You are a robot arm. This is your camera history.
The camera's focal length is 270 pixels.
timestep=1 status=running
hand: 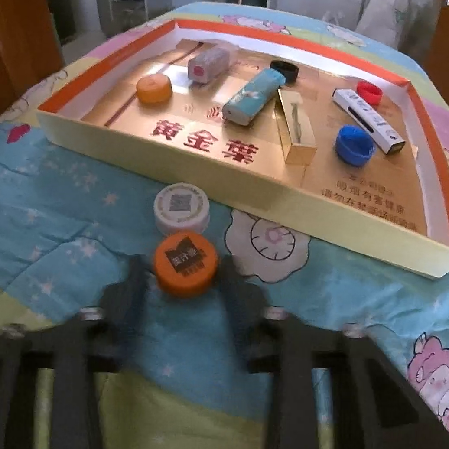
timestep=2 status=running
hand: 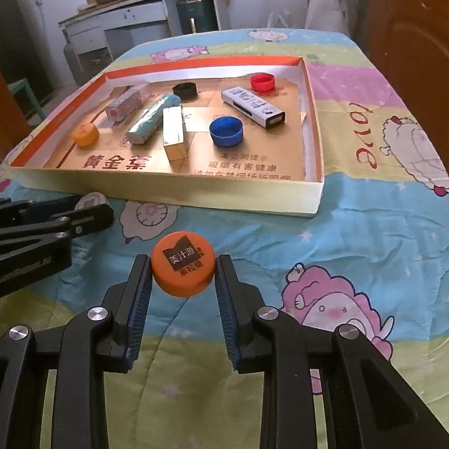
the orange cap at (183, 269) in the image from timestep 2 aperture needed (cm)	2.8
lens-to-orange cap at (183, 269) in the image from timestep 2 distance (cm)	11.5
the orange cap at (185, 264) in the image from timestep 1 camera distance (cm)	11.7
